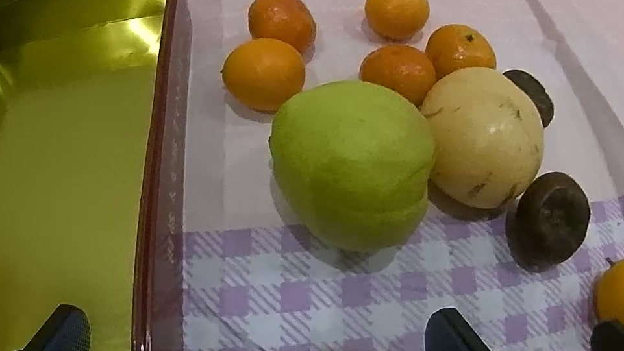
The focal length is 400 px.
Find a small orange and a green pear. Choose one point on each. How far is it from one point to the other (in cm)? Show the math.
Small orange: pixel (262, 71), depth ~ 18.1 cm
Green pear: pixel (352, 153), depth ~ 12.7 cm
Offset in the image plane ~ 5.3 cm
Depth offset = 18.1 - 12.7 = 5.4 cm
Total distance = sqrt(offset in the image plane**2 + depth offset**2) = sqrt(5.3**2 + 5.4**2) = 7.6 cm
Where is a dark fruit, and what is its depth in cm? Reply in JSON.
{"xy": [547, 226], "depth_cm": 14.1}
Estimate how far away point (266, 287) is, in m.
0.161
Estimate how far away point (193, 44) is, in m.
0.228
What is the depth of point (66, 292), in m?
0.165
